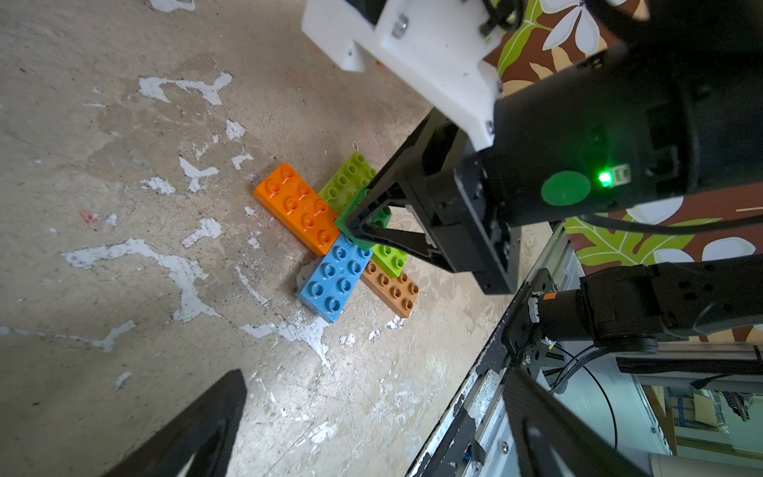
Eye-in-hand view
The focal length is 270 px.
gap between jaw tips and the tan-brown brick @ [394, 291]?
The tan-brown brick @ [394, 291] is 14.0 cm away.
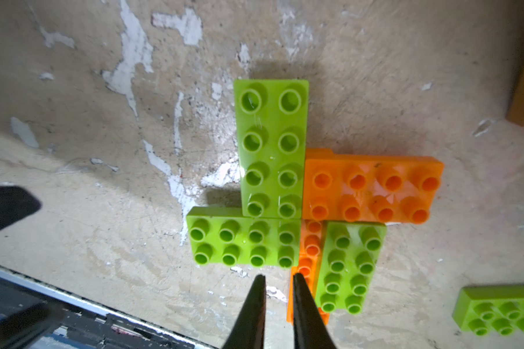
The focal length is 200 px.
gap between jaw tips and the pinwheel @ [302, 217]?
The pinwheel @ [302, 217] is 3.3 cm away.
